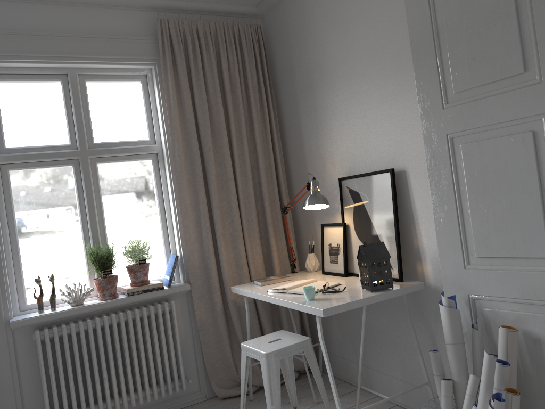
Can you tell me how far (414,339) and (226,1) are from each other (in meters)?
2.63

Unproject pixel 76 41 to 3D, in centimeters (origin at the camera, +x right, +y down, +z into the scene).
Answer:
(-125, -103, 302)

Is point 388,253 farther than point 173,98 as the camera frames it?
No

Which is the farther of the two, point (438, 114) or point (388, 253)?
point (388, 253)

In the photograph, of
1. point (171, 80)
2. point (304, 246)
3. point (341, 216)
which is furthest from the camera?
point (304, 246)

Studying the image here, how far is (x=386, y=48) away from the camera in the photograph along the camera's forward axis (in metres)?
2.55

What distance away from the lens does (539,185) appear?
181cm

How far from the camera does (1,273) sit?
2.76m

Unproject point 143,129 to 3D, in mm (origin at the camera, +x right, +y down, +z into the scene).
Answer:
(-908, -521, 3336)

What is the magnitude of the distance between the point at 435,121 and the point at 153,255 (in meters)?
2.10

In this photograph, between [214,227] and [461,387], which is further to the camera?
[214,227]

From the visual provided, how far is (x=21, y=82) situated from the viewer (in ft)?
9.82

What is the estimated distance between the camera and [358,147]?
286 centimetres

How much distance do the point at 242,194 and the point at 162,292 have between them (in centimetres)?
87

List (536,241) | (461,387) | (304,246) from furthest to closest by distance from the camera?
(304,246)
(461,387)
(536,241)

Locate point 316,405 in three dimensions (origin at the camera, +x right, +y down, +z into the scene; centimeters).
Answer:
(28, 127, 295)

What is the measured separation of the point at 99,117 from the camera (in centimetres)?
320

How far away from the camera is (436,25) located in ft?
6.84

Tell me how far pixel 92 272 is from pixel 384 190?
194 centimetres

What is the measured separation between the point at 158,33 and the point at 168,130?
0.65m

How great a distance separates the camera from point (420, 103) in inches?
86.0

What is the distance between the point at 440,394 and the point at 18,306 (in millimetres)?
2434

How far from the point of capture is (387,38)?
8.33 feet
